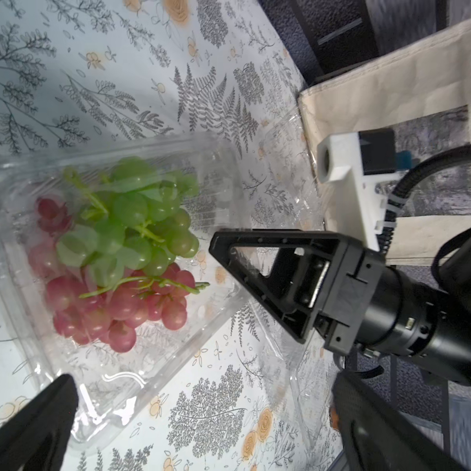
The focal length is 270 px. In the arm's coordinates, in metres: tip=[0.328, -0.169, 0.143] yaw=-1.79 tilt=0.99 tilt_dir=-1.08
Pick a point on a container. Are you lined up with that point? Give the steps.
Container: at (117, 380)
Where the gripper would land if lowered vertically: (201, 383)
Error right in the image ≈ 0.044 m, ignoring height (the point only appears left of the landing spot because of the viewpoint)
Error up in the image ≈ -0.043 m
Image right, in the arm's axes = (cos(yaw), sin(yaw)) = (cos(-1.79), sin(-1.79)) = (-0.217, -0.976)
Image up, in the arm's axes = (-sin(yaw), cos(yaw)) = (0.976, -0.217)
Move = error right × image right + error up × image up = 0.044 × (-0.217, -0.976) + (-0.043) × (0.976, -0.217) = (-0.052, -0.034) m
New position = tip + move = (0.328, -0.169) + (-0.052, -0.034) = (0.276, -0.203) m
Distance to move = √((-0.052)² + (-0.034)²) = 0.062 m
Lined up (within 0.02 m)? 0.062 ≥ 0.02, so no
